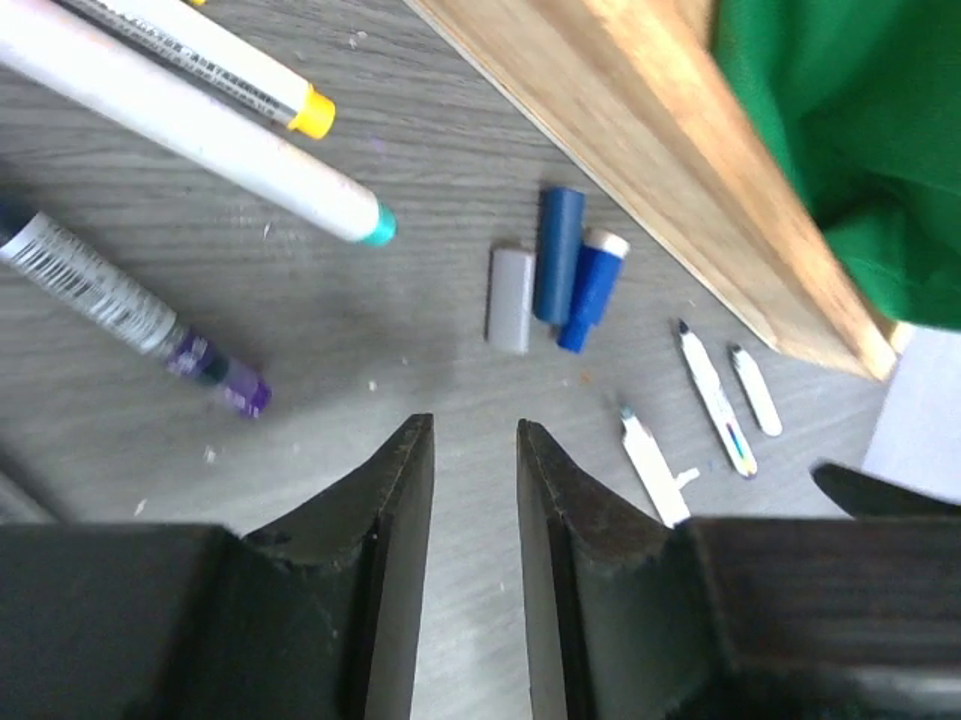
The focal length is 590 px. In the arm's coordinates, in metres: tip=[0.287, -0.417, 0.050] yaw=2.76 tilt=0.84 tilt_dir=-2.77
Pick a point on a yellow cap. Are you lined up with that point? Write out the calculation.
Yellow cap: at (316, 119)
Where the gripper would land if it went straight down: (406, 391)
Offset right in the image ≈ -0.027 m
Offset up in the image ≈ 0.072 m
Image right, in the arm's axes = (cos(yaw), sin(yaw)) = (cos(2.76), sin(2.76)) = (-0.928, 0.372)
Image up, in the arm's axes = (-sin(yaw), cos(yaw)) = (-0.372, -0.928)
Move = offset right · image right + offset up · image up = -0.027 · (-0.928, 0.372) + 0.072 · (-0.372, -0.928) = (-0.002, -0.077) m
Target = tip + move = (0.287, -0.417) + (-0.002, -0.077) = (0.285, -0.494) m
Length of the move = √((-0.002)² + (-0.077)²) = 0.077 m
Lined up (within 0.02 m)? 0.077 ≥ 0.02, so no
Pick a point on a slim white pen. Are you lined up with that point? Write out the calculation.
Slim white pen: at (48, 44)
Where the gripper would land if it went straight down: (406, 391)
Offset right in the image ≈ -0.070 m
Offset up in the image ≈ 0.082 m
Image right, in the arm's axes = (cos(yaw), sin(yaw)) = (cos(2.76), sin(2.76)) = (-0.928, 0.372)
Image up, in the arm's axes = (-sin(yaw), cos(yaw)) = (-0.372, -0.928)
Move = offset right · image right + offset up · image up = -0.070 · (-0.928, 0.372) + 0.082 · (-0.372, -0.928) = (0.034, -0.102) m
Target = tip + move = (0.287, -0.417) + (0.034, -0.102) = (0.321, -0.519) m
Length of the move = √(0.034² + (-0.102)²) = 0.108 m
Lined up (within 0.02 m)? 0.108 ≥ 0.02, so no
